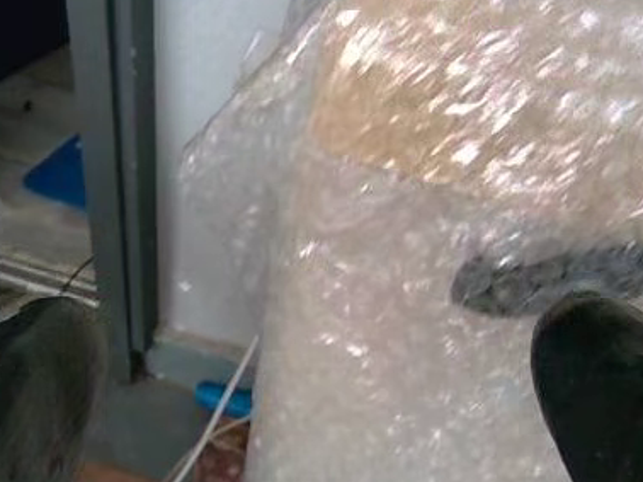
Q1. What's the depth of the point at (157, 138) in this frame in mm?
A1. ~902 mm.

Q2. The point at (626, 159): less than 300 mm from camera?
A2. Yes.

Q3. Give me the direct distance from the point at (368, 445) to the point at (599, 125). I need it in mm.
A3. ~135 mm.

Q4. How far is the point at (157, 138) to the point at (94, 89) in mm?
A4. ~105 mm.

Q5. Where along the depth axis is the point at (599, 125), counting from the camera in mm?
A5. ~177 mm.

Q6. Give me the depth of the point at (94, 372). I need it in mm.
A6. ~100 mm.

